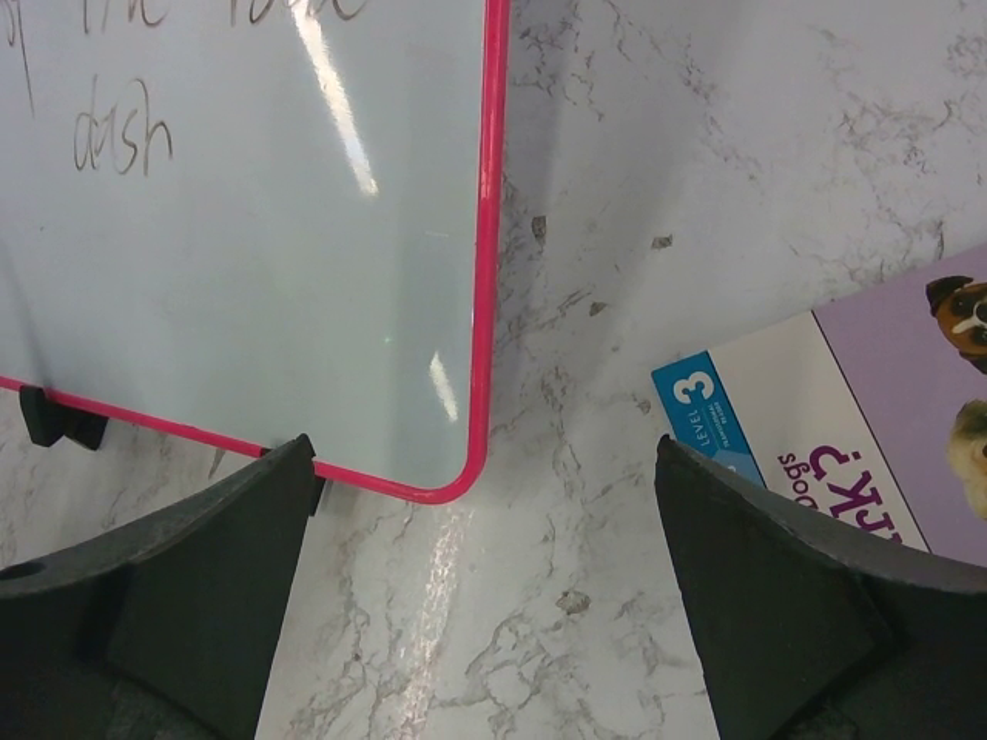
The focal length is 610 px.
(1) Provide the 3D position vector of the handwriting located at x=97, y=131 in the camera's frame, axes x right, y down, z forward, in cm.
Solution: (-15.7, -9.6, 23.8)
